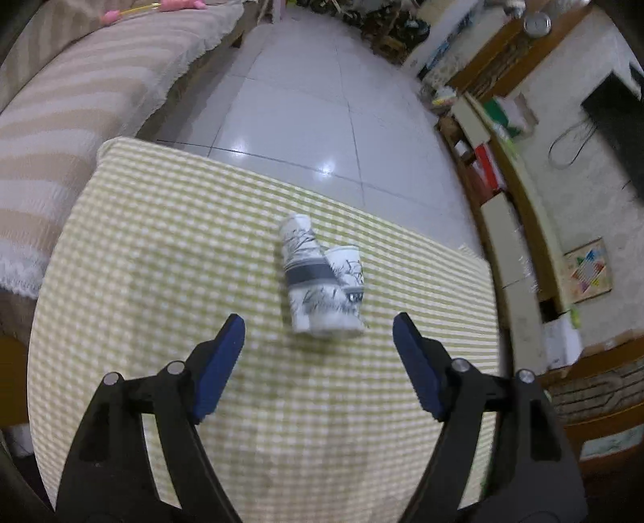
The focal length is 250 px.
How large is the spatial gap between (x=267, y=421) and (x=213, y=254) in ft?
0.44

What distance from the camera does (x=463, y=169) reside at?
132.3 centimetres

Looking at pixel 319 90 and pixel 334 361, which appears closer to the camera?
pixel 334 361

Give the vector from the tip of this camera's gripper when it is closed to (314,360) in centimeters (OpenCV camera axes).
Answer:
(-0.5, 5.0, 5.2)

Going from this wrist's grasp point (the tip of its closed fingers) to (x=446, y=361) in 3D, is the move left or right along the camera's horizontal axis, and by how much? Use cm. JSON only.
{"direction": "right", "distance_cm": 4.6}

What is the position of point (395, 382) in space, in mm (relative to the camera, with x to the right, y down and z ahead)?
(68, 120, 200)

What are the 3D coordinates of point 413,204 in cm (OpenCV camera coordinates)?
(41.7, -21.7, 105.1)

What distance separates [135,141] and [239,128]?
76.1 cm

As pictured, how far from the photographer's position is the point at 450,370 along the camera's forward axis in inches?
2.73

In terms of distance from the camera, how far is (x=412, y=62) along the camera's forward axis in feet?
6.72

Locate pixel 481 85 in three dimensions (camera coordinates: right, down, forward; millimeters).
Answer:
(1388, -1447, 1425)

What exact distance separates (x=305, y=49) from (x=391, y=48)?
1.25m

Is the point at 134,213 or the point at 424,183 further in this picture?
the point at 424,183

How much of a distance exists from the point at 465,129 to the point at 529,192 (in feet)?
2.07

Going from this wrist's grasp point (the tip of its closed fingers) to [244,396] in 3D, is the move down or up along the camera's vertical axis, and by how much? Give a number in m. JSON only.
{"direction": "down", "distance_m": 0.069}

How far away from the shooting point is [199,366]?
0.07 meters

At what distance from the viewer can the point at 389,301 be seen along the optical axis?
0.23m

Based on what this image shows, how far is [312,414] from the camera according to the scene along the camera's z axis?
0.16 meters

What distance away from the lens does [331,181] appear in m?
0.90

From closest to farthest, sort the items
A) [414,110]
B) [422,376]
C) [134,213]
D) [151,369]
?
[422,376], [151,369], [134,213], [414,110]

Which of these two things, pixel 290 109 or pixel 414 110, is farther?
pixel 414 110

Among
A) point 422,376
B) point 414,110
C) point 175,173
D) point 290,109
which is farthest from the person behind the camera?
point 414,110

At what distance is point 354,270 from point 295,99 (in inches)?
45.60

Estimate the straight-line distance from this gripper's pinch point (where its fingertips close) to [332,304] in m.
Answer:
0.03

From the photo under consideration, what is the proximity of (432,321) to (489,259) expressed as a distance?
3.863 feet

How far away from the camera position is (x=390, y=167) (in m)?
1.10

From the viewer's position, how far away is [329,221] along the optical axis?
24.1cm
